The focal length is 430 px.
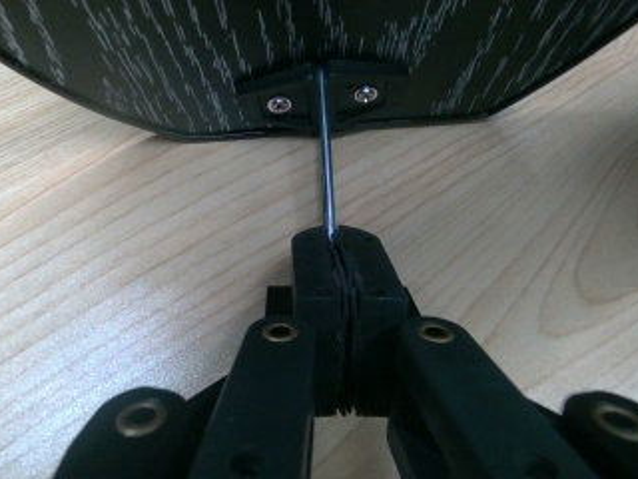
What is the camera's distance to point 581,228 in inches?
4.78

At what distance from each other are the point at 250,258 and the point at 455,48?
7.3 centimetres

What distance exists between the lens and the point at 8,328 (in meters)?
0.10

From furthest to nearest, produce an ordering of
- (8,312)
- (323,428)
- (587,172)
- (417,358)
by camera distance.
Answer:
(587,172)
(8,312)
(323,428)
(417,358)

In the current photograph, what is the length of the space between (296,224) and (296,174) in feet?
0.06

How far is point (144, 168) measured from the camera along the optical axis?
0.434 feet

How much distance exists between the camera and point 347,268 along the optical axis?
0.08 meters

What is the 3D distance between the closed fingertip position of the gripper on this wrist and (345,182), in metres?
0.03

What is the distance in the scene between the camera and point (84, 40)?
0.08 meters

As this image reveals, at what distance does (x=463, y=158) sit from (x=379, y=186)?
28 millimetres

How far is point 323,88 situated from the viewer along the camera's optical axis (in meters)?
0.09

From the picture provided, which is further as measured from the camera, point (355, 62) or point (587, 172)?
point (587, 172)

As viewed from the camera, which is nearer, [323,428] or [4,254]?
[323,428]

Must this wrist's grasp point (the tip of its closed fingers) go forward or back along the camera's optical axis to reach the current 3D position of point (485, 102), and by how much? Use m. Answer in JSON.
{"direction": "forward", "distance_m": 0.019}

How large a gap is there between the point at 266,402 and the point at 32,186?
0.379 feet

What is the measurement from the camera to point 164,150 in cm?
13.7

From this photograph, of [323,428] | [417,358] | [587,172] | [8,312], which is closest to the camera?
[417,358]

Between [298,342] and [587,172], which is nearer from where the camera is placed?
[298,342]

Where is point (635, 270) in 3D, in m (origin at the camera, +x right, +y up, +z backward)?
(0.080, -0.008, -0.114)

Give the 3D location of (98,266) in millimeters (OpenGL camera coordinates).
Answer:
(-61, -7, -114)

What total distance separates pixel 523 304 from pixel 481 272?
1.2 cm

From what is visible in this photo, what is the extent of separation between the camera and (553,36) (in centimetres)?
8.9

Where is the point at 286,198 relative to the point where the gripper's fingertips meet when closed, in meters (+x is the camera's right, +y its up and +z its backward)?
(-0.012, 0.019, -0.015)

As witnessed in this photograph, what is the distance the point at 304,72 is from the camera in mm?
91

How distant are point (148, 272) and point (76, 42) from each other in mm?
58

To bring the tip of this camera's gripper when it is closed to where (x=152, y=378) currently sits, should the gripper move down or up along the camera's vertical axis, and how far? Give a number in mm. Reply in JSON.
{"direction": "down", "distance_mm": 26}

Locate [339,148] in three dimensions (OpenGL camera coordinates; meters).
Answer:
(0.006, 0.029, -0.138)
